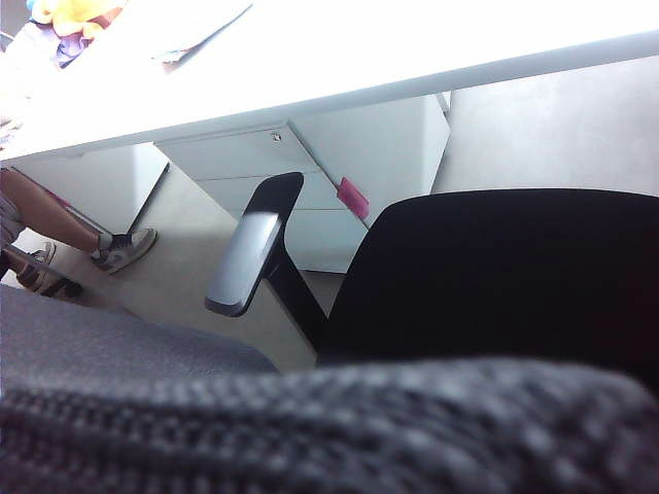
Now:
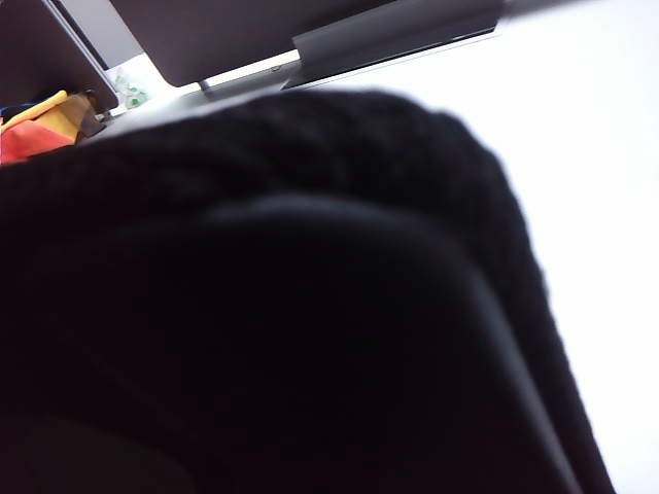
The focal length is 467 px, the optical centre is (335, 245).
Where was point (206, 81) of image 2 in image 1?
out of view
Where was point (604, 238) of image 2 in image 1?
out of view
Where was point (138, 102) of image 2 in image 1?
out of view
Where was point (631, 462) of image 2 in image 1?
[602, 29]
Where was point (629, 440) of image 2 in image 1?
[601, 22]
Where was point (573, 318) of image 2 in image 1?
out of view
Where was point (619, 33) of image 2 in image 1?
out of view
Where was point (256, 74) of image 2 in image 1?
out of view
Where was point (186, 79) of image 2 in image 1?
out of view
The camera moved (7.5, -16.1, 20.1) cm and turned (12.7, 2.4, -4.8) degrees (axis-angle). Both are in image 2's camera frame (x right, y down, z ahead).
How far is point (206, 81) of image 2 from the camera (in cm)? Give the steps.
In image 1: out of view, so can't triangulate
Depth ≈ 112.5 cm
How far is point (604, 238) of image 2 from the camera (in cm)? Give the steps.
In image 1: out of view, so can't triangulate
Depth ≈ 30.2 cm
